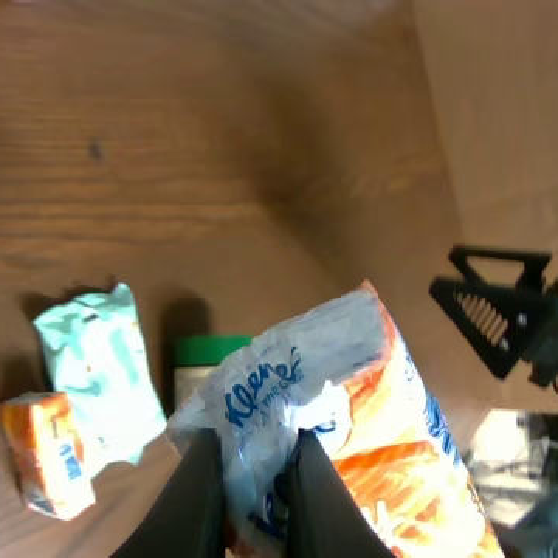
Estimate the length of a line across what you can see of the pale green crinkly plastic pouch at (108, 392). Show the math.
Physical size: about 12.8 cm
Opposite edges: (79, 296), (129, 460)
Size in pixels = sqrt((129 - 79)^2 + (460 - 296)^2) = 171 px
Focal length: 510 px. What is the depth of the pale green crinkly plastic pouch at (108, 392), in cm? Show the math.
Depth = focal length * physical size / size in pixels = 510 * 12.8 / 171 = 38.2 cm
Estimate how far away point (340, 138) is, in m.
0.688
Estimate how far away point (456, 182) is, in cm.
96.0
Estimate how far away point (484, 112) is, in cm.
90.4
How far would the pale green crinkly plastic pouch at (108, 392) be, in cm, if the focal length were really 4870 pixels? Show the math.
Depth = focal length * physical size / size in pixels = 4870 * 12.8 / 171 = 364.5 cm
